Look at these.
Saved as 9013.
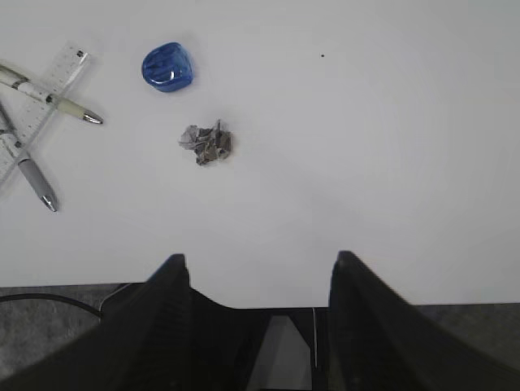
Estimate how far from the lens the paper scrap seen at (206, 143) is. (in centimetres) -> 32.8 centimetres
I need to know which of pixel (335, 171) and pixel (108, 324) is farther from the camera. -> Pixel (335, 171)
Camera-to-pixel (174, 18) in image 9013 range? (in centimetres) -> 36.5 centimetres
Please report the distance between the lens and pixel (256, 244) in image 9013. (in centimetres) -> 33.6 centimetres
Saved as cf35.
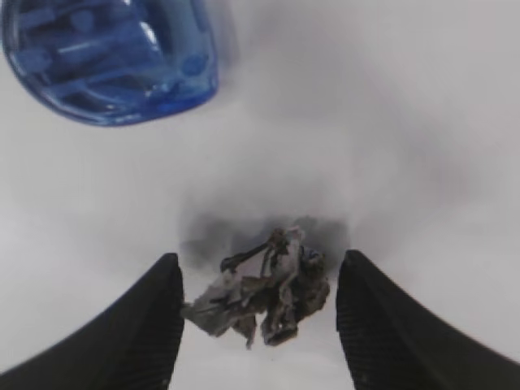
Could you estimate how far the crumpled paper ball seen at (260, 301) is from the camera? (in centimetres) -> 10.8 centimetres
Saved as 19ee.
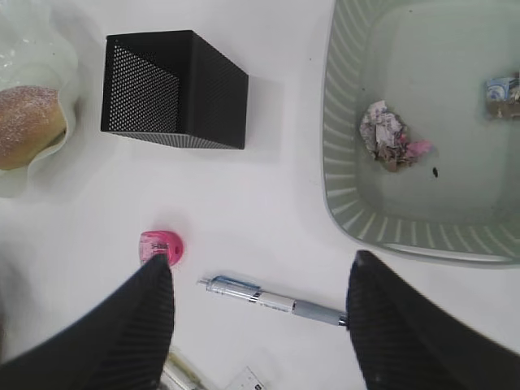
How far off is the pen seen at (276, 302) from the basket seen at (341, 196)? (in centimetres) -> 12.3 centimetres
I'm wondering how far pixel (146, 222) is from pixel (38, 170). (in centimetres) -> 15.7 centimetres
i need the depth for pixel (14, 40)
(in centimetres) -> 46.2 centimetres
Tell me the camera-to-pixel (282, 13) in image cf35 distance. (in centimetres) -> 9.2 centimetres
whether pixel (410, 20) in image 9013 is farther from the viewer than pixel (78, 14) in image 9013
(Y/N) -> N
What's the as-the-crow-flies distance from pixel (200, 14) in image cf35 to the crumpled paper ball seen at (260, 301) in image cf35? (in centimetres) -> 7.3 centimetres
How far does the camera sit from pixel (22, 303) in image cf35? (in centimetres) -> 13.9 centimetres
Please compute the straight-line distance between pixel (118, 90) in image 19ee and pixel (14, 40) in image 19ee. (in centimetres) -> 25.5 centimetres
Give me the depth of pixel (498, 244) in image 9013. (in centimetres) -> 30.7 centimetres
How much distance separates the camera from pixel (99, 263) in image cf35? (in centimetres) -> 12.9 centimetres
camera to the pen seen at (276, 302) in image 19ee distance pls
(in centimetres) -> 35.2 centimetres
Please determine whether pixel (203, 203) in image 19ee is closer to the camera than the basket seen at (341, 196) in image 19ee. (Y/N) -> N
